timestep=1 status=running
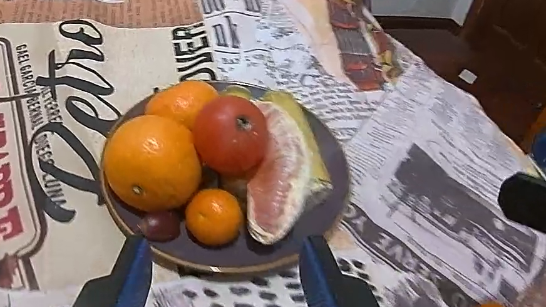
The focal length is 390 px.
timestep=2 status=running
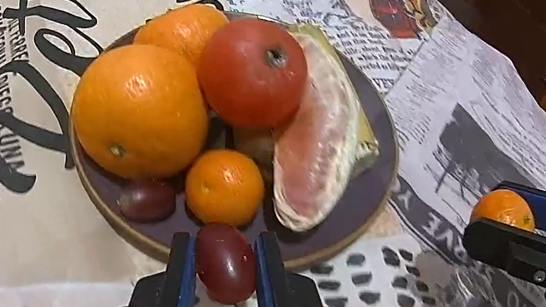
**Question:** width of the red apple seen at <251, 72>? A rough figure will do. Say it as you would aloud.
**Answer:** forty-eight millimetres

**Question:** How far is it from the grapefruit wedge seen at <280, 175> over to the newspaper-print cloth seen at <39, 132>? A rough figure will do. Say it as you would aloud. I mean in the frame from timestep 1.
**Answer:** two hundred thirteen millimetres

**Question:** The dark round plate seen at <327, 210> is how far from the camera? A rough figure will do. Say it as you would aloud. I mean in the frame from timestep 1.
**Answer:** two hundred seventy-six millimetres

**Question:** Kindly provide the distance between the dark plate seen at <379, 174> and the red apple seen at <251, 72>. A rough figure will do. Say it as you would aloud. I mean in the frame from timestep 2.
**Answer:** one hundred seven millimetres

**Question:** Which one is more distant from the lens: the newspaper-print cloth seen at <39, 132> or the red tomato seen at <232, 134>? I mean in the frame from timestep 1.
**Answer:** the newspaper-print cloth

